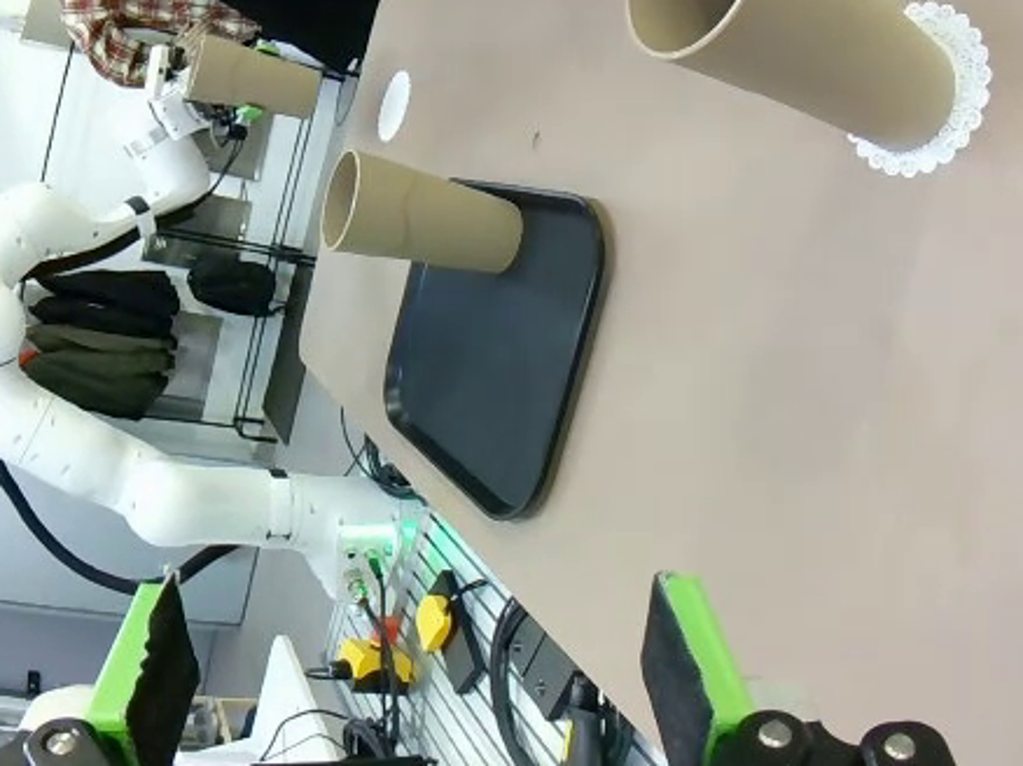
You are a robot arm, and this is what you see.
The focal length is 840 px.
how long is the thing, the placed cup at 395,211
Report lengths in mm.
approximately 174 mm
